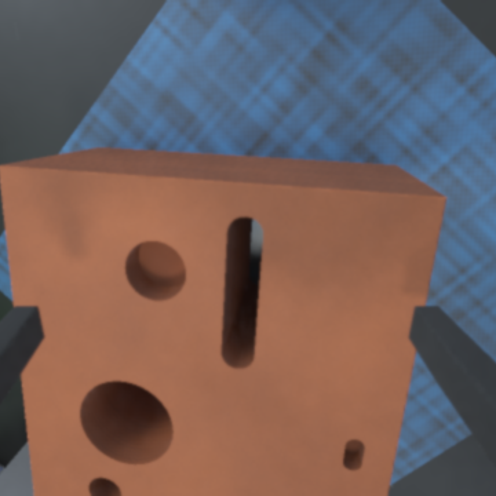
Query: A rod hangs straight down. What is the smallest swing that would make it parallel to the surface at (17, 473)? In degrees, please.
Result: 0 degrees
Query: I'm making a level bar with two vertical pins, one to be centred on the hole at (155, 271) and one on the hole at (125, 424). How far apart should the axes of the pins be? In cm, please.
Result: 6.5cm
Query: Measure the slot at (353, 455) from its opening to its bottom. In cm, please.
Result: 0.8cm
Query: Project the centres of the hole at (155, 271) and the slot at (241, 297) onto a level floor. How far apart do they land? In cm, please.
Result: 3.0cm
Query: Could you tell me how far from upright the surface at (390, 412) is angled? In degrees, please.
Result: 90 degrees
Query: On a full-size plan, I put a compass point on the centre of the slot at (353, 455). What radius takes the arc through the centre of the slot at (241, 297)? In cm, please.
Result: 7.0cm
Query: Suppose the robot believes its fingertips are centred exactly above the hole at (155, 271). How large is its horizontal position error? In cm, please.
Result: 2.9cm
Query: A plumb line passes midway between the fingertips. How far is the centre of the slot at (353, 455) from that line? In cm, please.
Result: 7.3cm
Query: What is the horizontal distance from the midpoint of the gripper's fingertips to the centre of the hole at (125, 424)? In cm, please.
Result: 7.4cm
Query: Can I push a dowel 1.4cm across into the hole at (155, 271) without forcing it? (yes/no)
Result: yes
